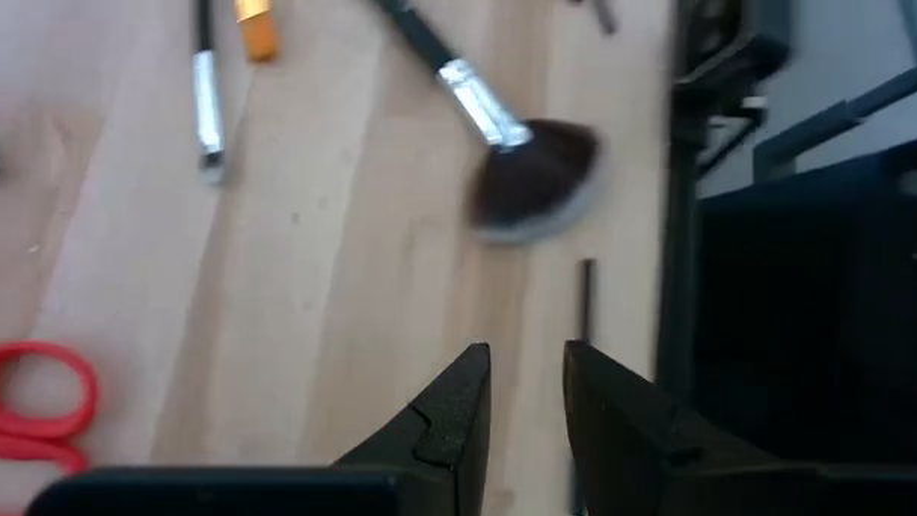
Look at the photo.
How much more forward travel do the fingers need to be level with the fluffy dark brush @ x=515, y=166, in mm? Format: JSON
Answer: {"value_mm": 118}
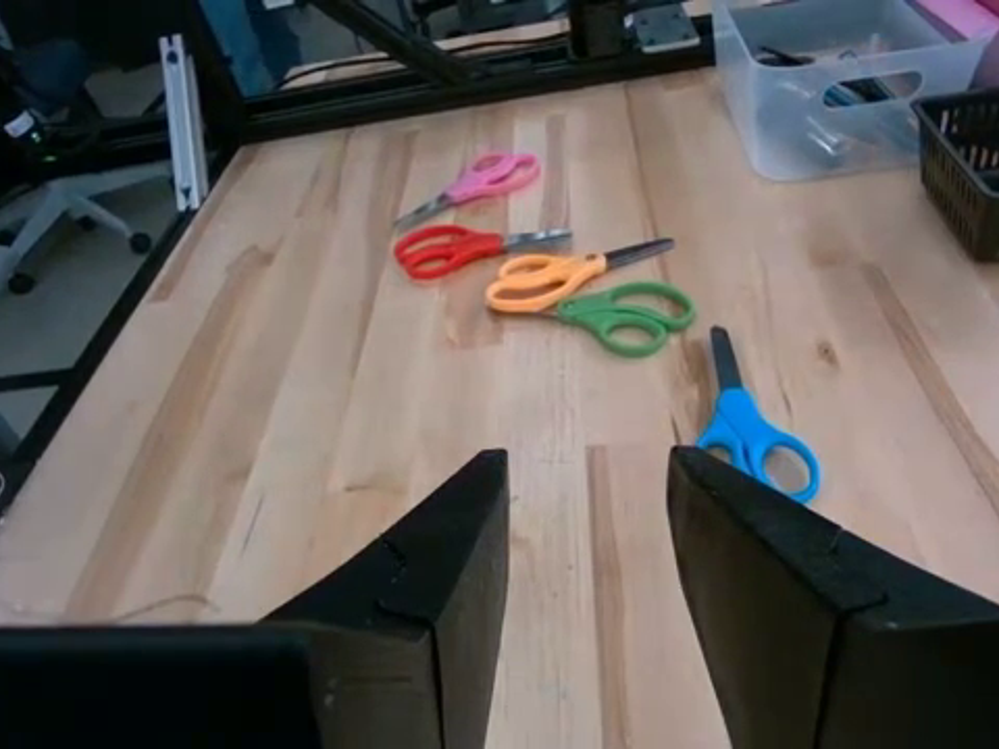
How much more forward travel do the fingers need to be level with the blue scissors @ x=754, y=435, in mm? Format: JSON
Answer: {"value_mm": 188}
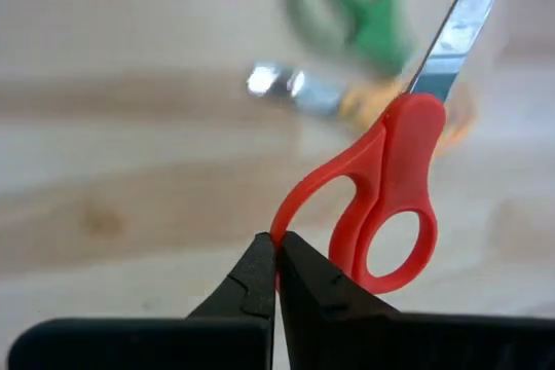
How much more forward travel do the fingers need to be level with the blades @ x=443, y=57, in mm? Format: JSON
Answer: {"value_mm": 99}
